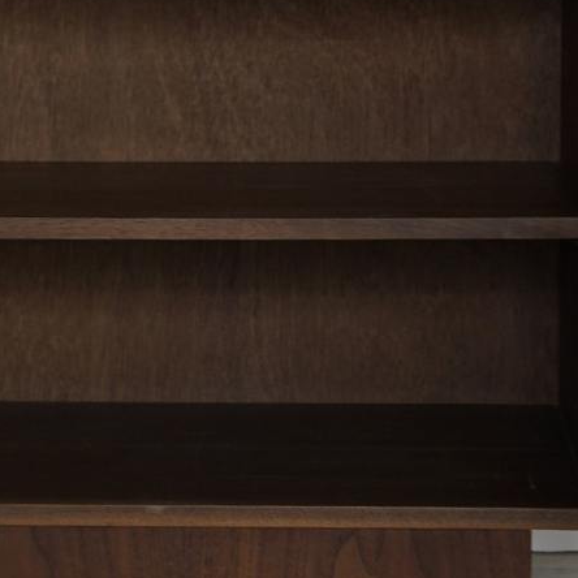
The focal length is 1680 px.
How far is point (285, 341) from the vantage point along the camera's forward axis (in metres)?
2.33

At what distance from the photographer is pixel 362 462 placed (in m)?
2.07

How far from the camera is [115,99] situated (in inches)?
88.6

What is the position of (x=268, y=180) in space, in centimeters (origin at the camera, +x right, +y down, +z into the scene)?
(-3, -14, 213)

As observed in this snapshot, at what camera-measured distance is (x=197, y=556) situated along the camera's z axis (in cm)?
205

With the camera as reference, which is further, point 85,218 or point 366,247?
point 366,247

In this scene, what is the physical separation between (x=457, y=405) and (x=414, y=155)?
1.15 ft

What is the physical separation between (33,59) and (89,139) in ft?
0.43

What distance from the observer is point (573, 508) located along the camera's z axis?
1.88 m

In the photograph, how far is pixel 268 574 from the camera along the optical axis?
206cm

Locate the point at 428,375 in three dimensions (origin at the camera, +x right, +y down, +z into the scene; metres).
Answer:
(0.19, 0.12, 2.33)

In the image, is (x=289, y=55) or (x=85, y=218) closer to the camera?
(x=85, y=218)

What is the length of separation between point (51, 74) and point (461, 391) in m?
0.71

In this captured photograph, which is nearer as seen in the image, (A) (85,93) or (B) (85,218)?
(B) (85,218)

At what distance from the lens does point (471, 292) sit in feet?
7.58

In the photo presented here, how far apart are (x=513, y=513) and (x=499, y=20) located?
2.29ft

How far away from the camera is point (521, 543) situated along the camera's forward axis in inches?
80.8

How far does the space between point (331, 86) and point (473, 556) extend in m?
0.64

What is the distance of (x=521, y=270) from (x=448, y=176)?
0.74 ft

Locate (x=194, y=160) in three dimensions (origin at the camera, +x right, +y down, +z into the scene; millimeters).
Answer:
(-127, -173, 2262)

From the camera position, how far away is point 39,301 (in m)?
2.32
